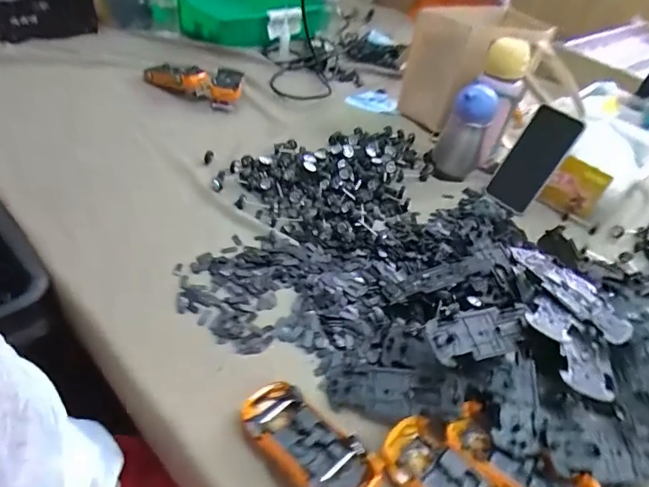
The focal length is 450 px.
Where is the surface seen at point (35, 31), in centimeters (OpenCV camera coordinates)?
(-51.8, -38.1, 81.2)

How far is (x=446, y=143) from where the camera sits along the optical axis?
738 millimetres

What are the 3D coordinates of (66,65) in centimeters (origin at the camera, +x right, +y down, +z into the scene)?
(-43.2, -29.8, 75.9)

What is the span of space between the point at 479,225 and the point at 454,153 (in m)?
0.15

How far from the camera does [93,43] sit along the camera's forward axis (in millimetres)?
863

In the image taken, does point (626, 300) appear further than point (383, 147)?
No

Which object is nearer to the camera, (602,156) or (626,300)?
(626,300)

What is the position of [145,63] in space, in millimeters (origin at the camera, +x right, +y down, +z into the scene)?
(-316, -317, 798)

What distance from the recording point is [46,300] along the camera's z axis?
48.1 cm

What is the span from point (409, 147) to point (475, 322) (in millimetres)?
430

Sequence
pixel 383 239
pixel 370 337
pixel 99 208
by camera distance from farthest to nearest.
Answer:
pixel 99 208 > pixel 383 239 > pixel 370 337

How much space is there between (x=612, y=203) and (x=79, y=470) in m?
0.78

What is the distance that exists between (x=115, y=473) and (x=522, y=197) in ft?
2.13

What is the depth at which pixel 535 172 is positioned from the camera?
700 mm

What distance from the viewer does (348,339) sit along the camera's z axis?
485mm

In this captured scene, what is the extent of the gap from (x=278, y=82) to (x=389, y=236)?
0.45 metres

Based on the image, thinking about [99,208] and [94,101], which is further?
[94,101]

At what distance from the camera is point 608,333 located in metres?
0.45

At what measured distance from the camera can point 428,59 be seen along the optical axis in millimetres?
784

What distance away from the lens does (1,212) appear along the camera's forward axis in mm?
531

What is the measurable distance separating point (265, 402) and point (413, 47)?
67.2 centimetres

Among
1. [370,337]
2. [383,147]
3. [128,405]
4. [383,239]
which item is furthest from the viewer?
[383,147]

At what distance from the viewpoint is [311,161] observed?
643 millimetres
